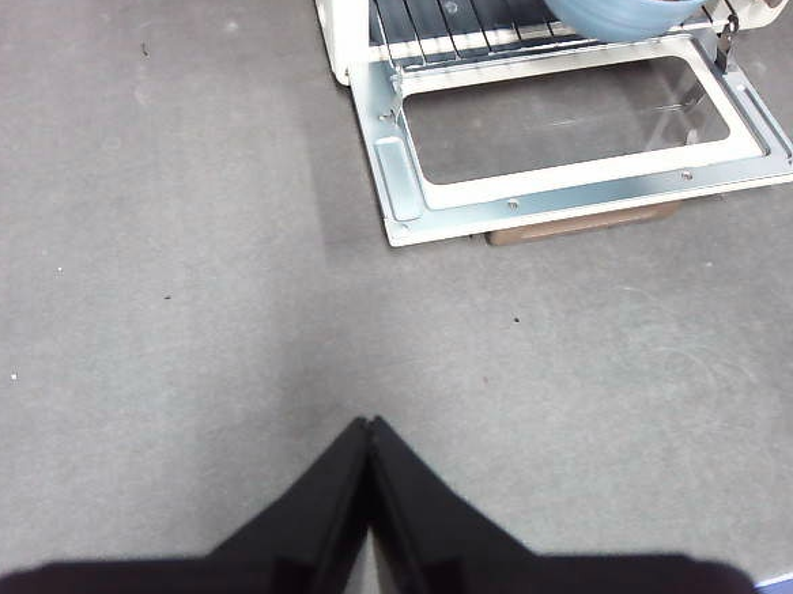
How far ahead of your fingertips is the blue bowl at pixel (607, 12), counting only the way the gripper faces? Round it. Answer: About 31 centimeters.
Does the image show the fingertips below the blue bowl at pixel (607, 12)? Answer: Yes.
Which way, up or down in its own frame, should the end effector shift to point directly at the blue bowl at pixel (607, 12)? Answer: It's up in the gripper's frame.
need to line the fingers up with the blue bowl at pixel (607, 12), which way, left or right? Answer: Easy: right.
